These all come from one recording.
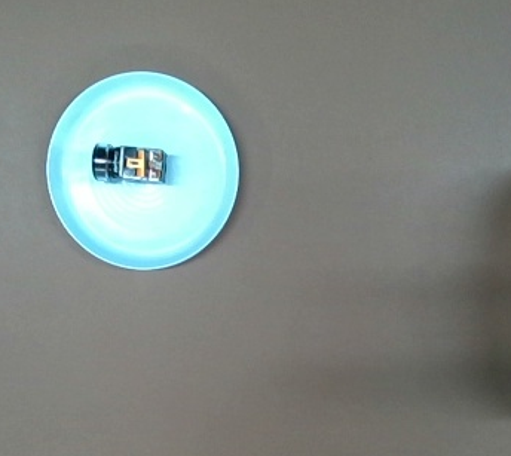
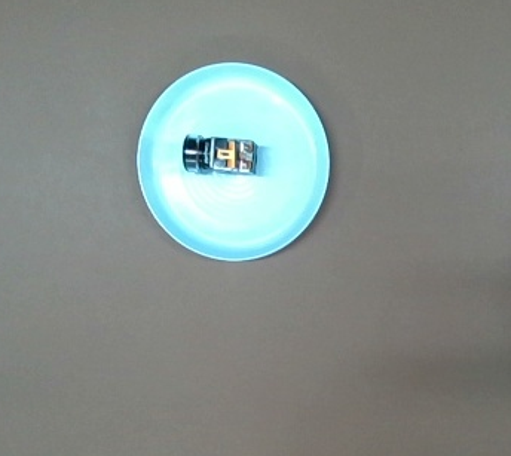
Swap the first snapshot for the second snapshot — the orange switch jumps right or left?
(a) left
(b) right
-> (b)
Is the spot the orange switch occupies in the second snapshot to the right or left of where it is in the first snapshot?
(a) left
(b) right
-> (b)
